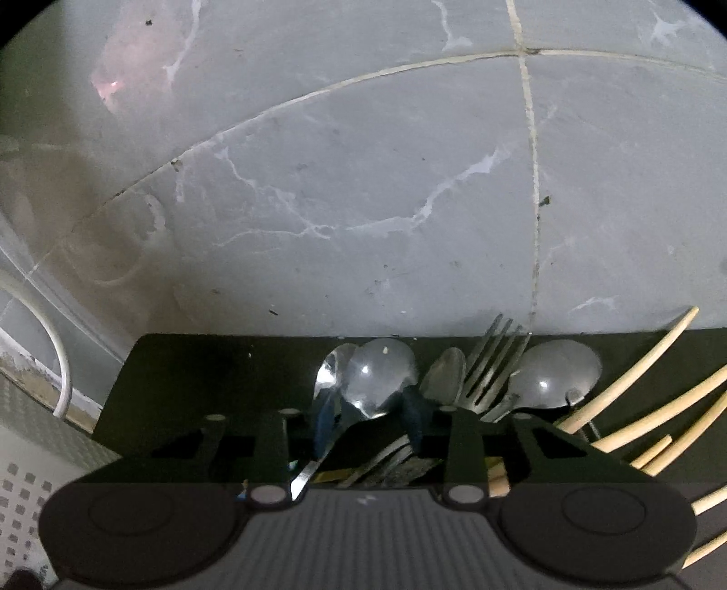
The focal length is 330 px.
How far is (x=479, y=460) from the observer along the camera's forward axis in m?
0.067

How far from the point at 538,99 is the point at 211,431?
13.6 cm

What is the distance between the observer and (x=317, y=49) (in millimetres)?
88

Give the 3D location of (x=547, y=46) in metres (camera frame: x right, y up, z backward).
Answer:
(0.052, 0.079, -0.072)

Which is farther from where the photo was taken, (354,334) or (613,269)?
(354,334)

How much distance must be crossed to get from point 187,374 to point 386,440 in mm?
189

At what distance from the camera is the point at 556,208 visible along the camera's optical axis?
0.116m

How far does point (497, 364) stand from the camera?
0.559ft

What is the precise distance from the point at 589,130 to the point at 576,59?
0.026 m

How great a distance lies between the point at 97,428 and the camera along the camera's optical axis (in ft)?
0.818

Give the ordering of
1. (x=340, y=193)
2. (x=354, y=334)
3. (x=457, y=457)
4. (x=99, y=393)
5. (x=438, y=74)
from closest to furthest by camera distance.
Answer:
(x=457, y=457) → (x=438, y=74) → (x=340, y=193) → (x=354, y=334) → (x=99, y=393)

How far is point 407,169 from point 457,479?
0.104 meters

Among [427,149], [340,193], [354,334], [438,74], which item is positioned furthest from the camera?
[354,334]

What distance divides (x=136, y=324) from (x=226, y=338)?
0.145 m

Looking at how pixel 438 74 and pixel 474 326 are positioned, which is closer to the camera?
pixel 438 74

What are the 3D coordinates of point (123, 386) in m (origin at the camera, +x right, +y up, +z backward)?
(-0.255, -0.080, -0.273)

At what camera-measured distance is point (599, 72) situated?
72 mm

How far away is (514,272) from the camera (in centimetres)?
14.7

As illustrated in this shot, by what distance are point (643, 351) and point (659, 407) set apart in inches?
1.36

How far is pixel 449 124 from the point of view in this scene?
0.102 m

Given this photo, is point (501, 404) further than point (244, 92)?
Yes

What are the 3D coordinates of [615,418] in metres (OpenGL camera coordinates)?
(0.117, -0.054, -0.132)

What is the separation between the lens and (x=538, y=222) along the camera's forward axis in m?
0.124
